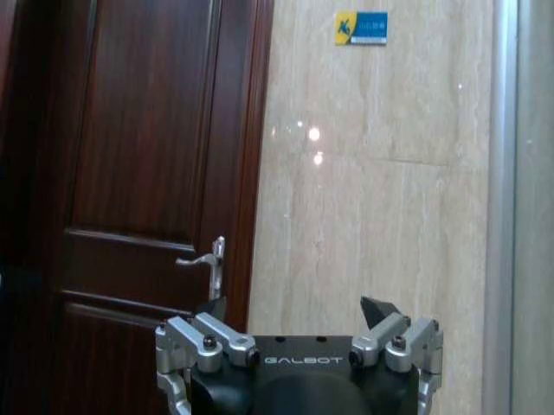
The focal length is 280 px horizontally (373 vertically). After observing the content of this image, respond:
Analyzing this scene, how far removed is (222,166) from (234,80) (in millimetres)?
193

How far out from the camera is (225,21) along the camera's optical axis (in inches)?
32.98

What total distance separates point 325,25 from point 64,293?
3.087 ft

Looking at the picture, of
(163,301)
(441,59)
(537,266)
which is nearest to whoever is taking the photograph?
(537,266)

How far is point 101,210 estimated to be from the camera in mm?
845

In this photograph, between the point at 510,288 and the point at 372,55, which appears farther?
the point at 372,55

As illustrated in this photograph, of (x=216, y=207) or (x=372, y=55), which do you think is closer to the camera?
(x=372, y=55)

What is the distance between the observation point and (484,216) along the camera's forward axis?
60.2cm

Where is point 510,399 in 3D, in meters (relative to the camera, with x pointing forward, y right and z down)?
(0.527, 0.434, 0.267)

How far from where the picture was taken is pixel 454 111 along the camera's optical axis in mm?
631

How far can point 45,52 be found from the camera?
88.7cm

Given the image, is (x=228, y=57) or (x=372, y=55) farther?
(x=228, y=57)

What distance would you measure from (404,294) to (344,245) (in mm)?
150

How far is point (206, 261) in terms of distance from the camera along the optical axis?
73.5 centimetres

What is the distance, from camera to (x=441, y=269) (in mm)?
604

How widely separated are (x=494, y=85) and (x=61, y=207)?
3.916 feet

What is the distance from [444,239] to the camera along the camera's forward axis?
60.9 centimetres

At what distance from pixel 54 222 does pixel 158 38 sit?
53.9cm

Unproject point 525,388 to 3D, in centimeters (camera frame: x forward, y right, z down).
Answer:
(51.5, 45.1, 24.6)

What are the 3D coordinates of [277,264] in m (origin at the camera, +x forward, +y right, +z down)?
(0.657, -0.006, 0.093)

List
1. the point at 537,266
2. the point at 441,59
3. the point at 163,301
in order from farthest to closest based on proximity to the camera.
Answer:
1. the point at 163,301
2. the point at 441,59
3. the point at 537,266

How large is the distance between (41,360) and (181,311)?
461mm

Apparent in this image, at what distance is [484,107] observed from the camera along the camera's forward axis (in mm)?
623
